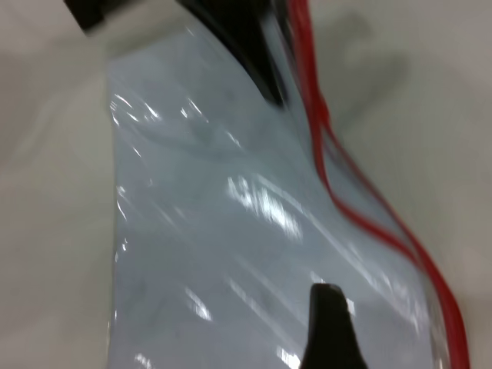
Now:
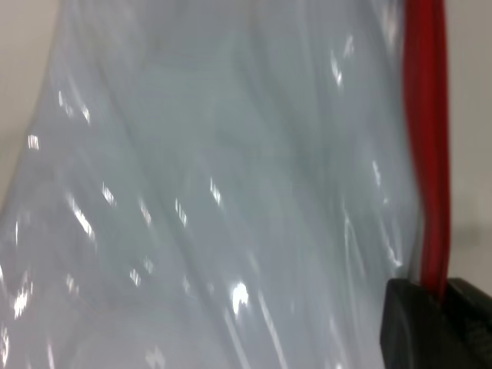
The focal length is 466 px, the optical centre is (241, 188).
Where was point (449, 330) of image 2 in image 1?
on the gripper
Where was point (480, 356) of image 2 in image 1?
on the gripper
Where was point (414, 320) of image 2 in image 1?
on the gripper
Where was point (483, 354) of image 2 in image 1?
on the gripper
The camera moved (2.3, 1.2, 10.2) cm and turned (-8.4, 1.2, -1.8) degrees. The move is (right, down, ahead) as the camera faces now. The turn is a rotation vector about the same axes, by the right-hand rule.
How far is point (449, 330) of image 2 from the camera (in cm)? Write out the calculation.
In image 1: it moves with the camera, so can't triangulate
Depth ~ 9.9 cm
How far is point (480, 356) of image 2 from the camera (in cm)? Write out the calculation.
In image 1: it moves with the camera, so can't triangulate
Depth ~ 9.2 cm
